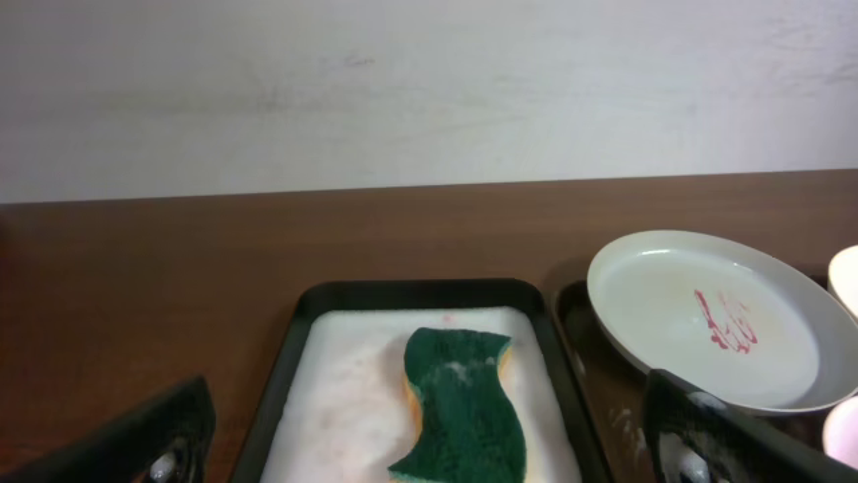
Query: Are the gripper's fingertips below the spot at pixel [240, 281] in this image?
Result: Yes.
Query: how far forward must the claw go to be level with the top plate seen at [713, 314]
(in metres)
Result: 0.222 meters in the pointing direction.
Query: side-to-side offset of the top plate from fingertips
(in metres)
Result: Approximately 0.233 meters right.
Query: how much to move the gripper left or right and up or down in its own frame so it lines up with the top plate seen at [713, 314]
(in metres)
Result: Shift 0.233 meters right and 0.137 meters down.
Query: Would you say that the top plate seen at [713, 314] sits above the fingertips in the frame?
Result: Yes.
